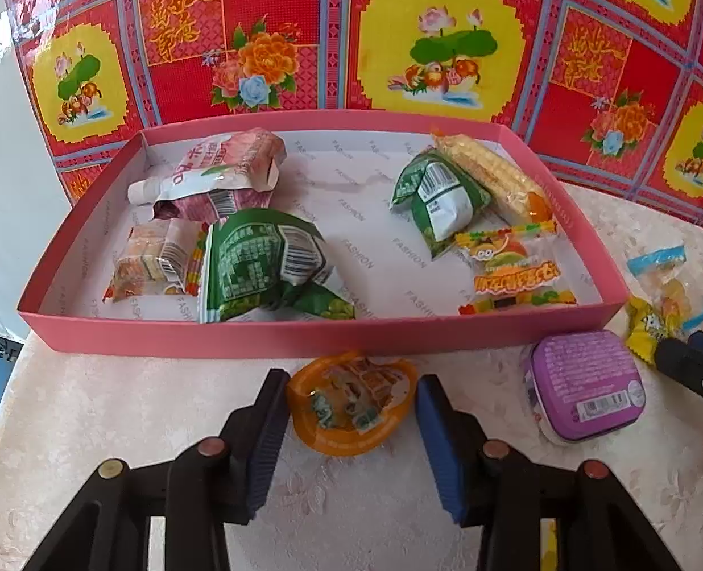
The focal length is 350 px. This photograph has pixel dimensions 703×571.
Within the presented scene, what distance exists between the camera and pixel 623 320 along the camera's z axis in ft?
0.504

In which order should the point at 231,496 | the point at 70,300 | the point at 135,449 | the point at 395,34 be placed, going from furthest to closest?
1. the point at 395,34
2. the point at 70,300
3. the point at 135,449
4. the point at 231,496

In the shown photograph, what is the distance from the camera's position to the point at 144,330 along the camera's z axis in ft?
0.362

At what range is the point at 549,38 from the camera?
0.550 ft

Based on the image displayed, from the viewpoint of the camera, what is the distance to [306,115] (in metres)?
0.222

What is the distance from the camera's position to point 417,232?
0.606 ft

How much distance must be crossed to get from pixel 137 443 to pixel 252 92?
0.229 meters

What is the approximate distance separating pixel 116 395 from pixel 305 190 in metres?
0.154

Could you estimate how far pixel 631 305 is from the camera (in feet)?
0.498

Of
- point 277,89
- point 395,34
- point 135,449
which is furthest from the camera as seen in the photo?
point 277,89

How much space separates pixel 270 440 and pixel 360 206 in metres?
0.144

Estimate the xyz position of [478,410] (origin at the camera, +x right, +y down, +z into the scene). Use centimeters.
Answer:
(4.9, 4.8, 12.2)

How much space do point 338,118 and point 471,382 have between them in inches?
7.56

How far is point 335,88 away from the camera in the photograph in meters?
0.216

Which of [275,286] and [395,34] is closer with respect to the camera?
[275,286]

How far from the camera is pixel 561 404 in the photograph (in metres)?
0.108

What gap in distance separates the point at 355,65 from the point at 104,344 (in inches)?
8.70

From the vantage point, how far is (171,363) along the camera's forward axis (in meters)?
0.129

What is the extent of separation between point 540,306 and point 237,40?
240mm

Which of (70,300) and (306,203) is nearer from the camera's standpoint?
(70,300)

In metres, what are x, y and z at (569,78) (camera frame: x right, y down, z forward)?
(0.161, -0.155, 0.187)

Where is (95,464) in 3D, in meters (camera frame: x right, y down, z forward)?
(-0.100, 0.069, 0.095)
